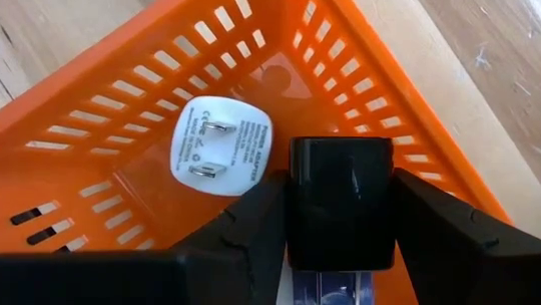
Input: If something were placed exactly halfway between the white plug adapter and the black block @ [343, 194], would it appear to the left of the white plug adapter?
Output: No.
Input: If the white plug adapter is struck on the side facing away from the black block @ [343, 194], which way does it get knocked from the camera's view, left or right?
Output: Right.
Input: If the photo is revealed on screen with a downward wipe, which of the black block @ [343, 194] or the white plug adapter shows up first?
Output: The white plug adapter.
